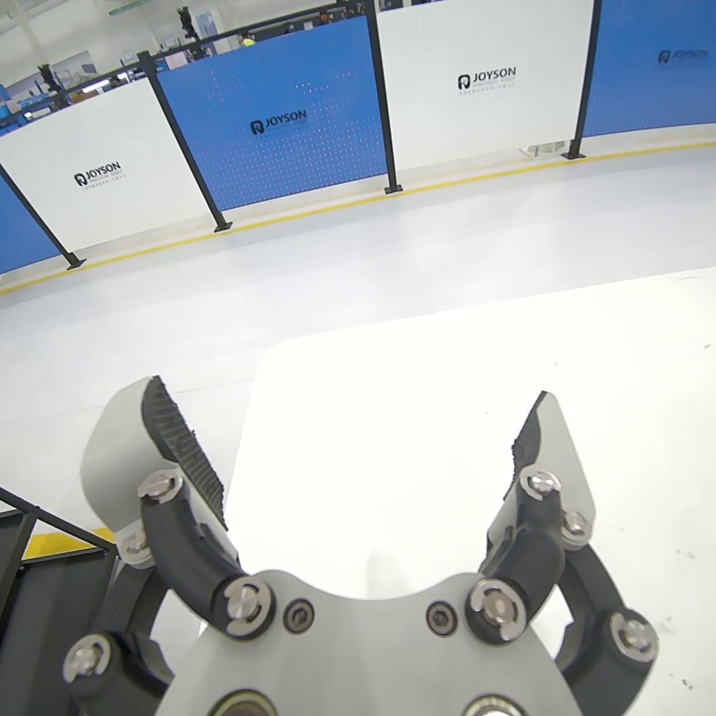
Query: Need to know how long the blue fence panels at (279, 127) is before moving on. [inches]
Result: 53.5
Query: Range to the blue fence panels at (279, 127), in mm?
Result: 2262
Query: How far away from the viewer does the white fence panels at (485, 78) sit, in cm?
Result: 212.7
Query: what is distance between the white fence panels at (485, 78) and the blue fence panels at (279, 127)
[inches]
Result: 56.0
